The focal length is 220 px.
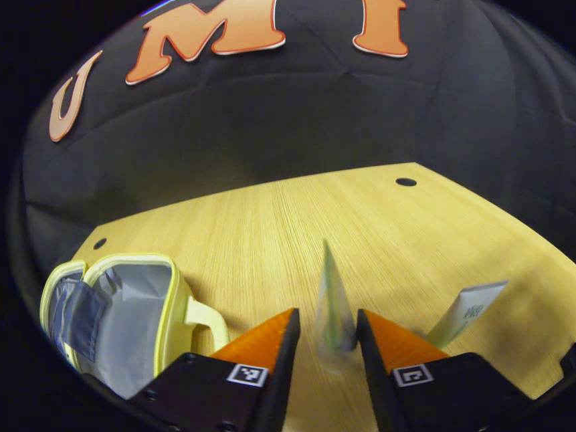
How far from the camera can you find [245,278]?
0.910ft

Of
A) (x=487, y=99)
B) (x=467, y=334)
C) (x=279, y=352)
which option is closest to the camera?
(x=279, y=352)

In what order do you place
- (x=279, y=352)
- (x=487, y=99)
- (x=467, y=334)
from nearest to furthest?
(x=279, y=352), (x=467, y=334), (x=487, y=99)

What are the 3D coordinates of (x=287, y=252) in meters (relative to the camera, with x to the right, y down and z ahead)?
(-0.002, 0.061, 0.311)

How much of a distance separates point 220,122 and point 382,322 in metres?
0.525

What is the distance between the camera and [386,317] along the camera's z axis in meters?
0.183

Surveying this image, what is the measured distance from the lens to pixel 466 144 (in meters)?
0.502

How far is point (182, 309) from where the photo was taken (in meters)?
0.185

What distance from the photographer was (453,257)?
8.97 inches

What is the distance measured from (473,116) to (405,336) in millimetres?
808

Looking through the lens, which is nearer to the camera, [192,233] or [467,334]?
[467,334]

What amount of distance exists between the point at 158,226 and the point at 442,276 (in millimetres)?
581

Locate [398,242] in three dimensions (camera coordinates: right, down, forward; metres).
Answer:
(0.162, 0.044, 0.283)

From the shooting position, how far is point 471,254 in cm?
22.1

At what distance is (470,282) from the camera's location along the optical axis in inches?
7.22

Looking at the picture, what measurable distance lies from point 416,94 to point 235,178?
0.567m

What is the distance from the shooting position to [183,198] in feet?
1.816

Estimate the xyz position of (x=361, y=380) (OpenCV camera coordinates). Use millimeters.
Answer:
(55, 165, 127)

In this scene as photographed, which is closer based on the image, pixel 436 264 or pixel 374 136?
pixel 436 264

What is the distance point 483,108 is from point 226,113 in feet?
2.723

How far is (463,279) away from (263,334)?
0.818 feet

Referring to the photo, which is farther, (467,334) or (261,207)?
(261,207)

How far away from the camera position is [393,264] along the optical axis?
248 mm
